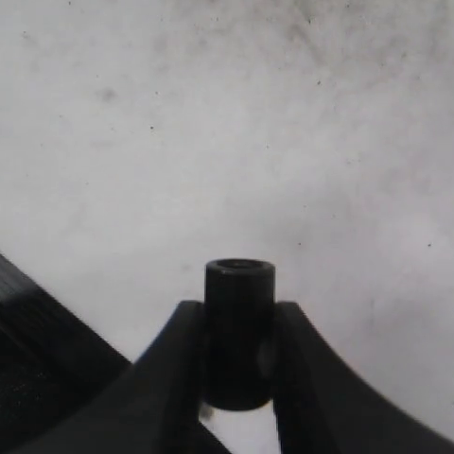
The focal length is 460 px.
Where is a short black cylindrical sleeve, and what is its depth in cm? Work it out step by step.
Pixel: (240, 285)
Edges: (239, 259), (239, 410)
Span in pixels = 410 − 259 = 151 px
True span ≈ 3.6 cm
Depth = focal length × true span ÷ span in pixels = 460 × 3.6 ÷ 151 = 11.0 cm
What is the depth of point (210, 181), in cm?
29.7
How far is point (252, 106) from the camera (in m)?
0.296
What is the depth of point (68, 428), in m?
0.064
